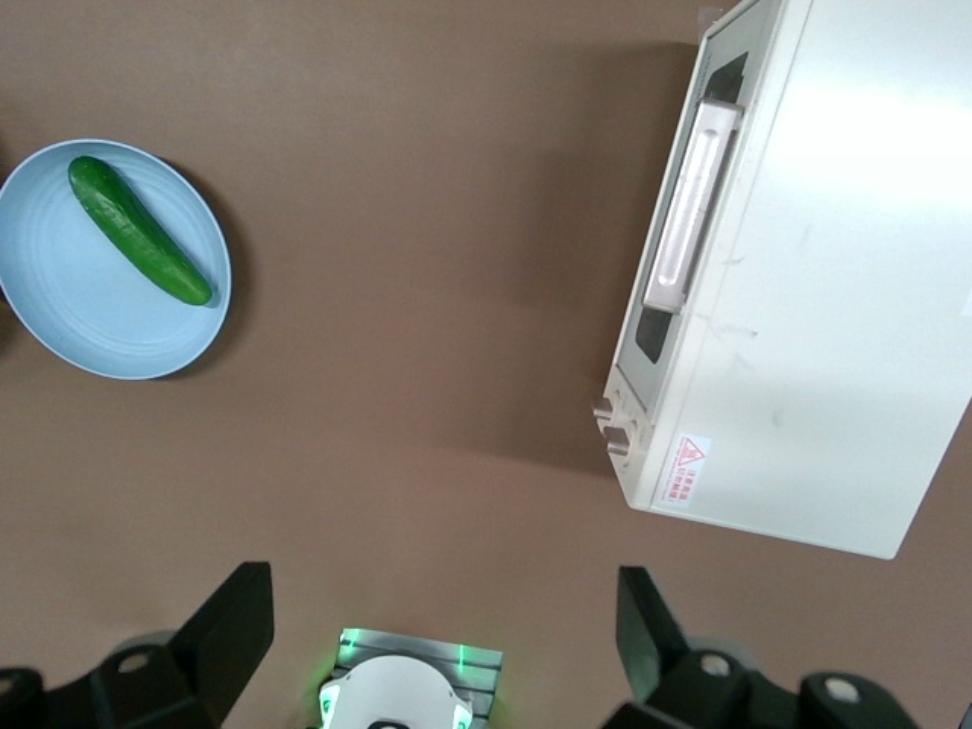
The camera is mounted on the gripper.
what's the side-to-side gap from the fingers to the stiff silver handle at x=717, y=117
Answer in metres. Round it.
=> Taken left-right from the claw, the stiff silver handle at x=717, y=117 is located 0.15 metres to the right.
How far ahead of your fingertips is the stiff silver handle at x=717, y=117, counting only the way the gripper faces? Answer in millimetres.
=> The gripper's remaining advance to be level with the stiff silver handle at x=717, y=117 is 231 millimetres.
